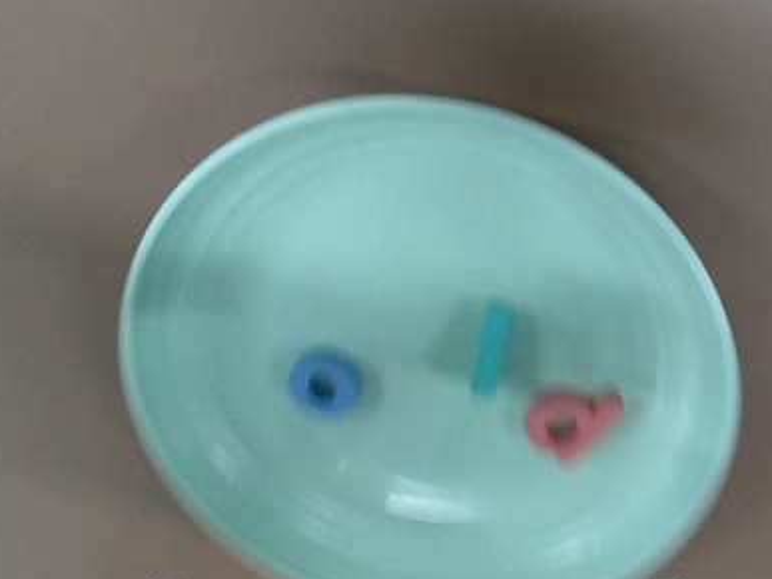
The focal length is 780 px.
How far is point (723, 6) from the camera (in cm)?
21.0
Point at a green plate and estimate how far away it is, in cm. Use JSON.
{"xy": [360, 228], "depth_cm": 24.5}
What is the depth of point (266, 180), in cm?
23.2
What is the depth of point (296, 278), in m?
0.257
